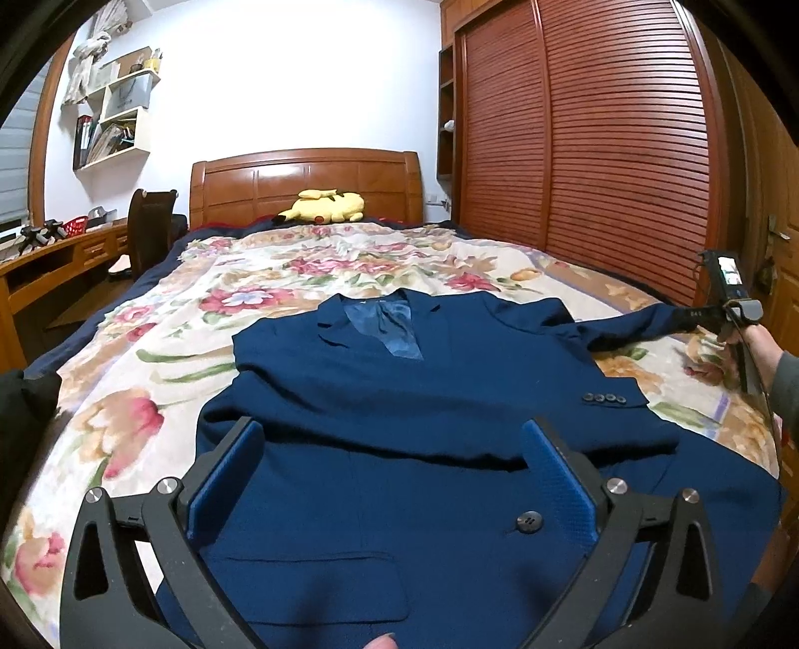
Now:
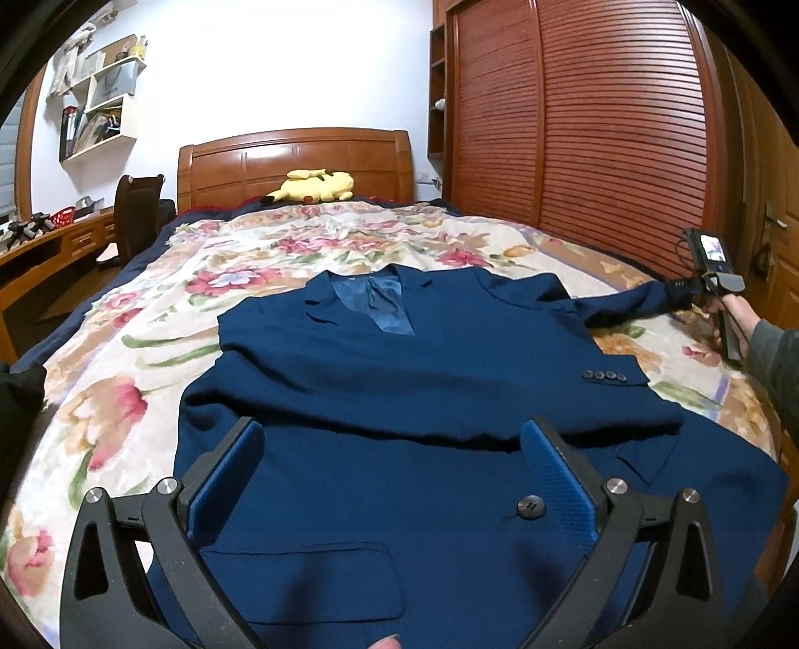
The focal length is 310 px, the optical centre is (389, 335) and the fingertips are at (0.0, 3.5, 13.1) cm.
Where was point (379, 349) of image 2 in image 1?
[389, 372]
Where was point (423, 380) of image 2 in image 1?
[431, 403]
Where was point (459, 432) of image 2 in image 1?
[464, 452]
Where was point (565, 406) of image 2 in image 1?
[564, 427]
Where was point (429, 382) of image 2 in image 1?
[436, 405]
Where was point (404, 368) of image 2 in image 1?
[413, 391]
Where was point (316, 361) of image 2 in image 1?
[329, 383]
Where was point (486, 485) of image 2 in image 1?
[487, 500]
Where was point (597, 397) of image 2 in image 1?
[596, 419]
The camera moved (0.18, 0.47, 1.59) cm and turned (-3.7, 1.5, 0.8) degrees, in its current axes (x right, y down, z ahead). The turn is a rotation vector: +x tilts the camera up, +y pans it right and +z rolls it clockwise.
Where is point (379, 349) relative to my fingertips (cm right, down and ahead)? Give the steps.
In image 1: (389, 372)
Lens distortion: small
Without the rotation = (389, 372) rotated by (3.7, -1.5, -0.8) degrees = (381, 352)
Disparity in y = 352 − 349 = 3 px, too small to triangulate
Estimated depth ≈ 30.7 cm
Right of the camera = (x − centre x) × depth / focal length = (379 − 389) × 30.7 / 310 = -1.0 cm
Down from the camera = (y − centre y) × depth / focal length = (349 − 335) × 30.7 / 310 = 1.4 cm
Offset = (right, down, depth) − fingertips = (-1.0, 1.4, 30.7) − (0.0, 3.5, 13.1) = (-1.0, -2.1, 17.6) cm
Between the fingers? no
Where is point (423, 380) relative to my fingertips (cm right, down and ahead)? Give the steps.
In image 1: (431, 403)
Lens distortion: small
Without the rotation = (431, 403) rotated by (3.7, -1.5, -0.8) degrees = (423, 382)
Disparity in y = 382 − 380 = 2 px, too small to triangulate
Estimated depth ≈ 26.3 cm
Right of the camera = (x − centre x) × depth / focal length = (423 − 389) × 26.3 / 310 = 2.9 cm
Down from the camera = (y − centre y) × depth / focal length = (380 − 335) × 26.3 / 310 = 3.8 cm
Offset = (right, down, depth) − fingertips = (2.9, 3.8, 26.3) − (0.0, 3.5, 13.1) = (2.9, 0.3, 13.2) cm
Between the fingers? no
